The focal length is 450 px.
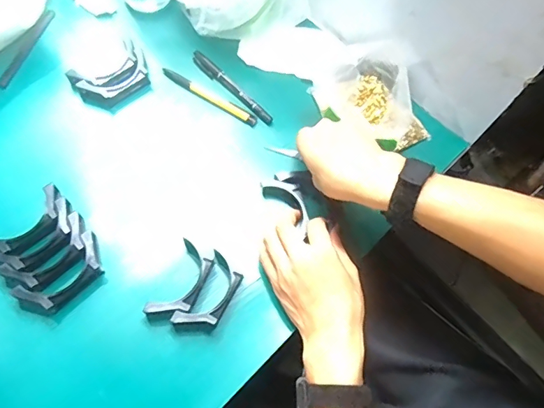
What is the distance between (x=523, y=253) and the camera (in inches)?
13.71

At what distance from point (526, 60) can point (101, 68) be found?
48.9cm

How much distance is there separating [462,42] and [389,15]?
9.4 centimetres

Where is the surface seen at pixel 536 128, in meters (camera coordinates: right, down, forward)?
(0.729, -0.209, 1.249)

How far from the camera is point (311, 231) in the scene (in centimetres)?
45.3

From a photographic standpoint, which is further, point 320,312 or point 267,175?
point 267,175

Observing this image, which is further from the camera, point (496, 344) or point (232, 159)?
point (496, 344)

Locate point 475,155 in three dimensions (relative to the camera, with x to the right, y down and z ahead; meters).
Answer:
(0.514, -0.122, 1.143)

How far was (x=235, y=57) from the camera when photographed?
57.7 cm

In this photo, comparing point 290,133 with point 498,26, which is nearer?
point 498,26

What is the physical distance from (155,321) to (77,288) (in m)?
0.086

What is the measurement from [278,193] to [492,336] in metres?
0.803

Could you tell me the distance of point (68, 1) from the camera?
600 millimetres

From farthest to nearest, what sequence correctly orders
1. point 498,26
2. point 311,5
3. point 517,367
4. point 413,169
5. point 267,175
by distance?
point 517,367
point 311,5
point 267,175
point 498,26
point 413,169

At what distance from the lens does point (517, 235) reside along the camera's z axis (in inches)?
13.66

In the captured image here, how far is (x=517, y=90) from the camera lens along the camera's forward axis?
462 millimetres

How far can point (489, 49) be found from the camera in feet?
1.484

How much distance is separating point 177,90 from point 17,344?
0.330m

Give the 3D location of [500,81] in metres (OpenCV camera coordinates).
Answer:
(0.235, -0.126, 0.467)

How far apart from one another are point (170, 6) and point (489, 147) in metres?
0.909

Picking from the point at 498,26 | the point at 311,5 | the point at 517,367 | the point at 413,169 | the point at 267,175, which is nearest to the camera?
the point at 413,169

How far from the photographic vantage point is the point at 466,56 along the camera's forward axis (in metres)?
0.479

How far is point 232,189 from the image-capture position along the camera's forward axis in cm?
54.2
